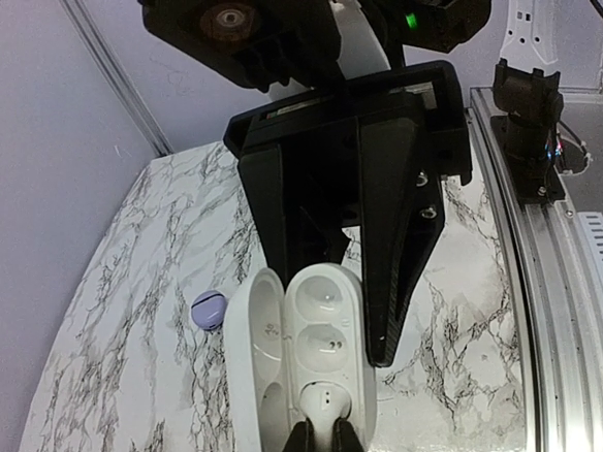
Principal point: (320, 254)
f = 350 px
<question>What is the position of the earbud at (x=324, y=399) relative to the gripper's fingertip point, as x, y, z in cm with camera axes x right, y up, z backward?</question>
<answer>(0.0, 1.2, 0.0)</answer>
